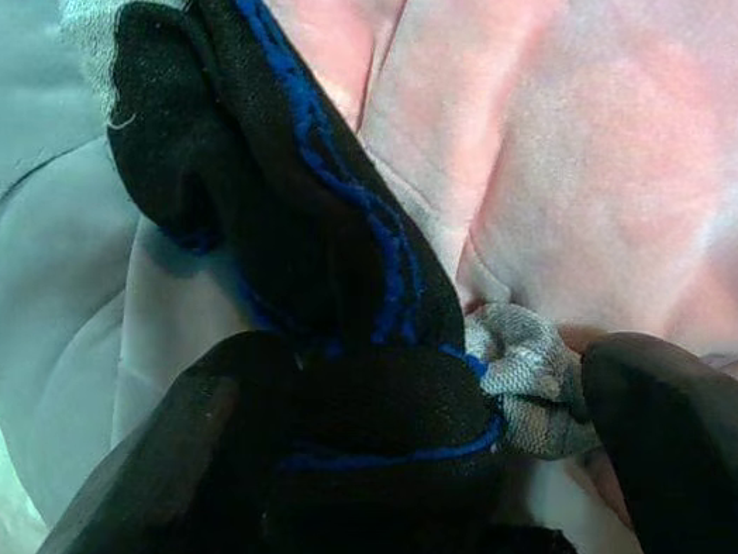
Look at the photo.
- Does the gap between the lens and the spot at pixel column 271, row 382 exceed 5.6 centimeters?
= yes
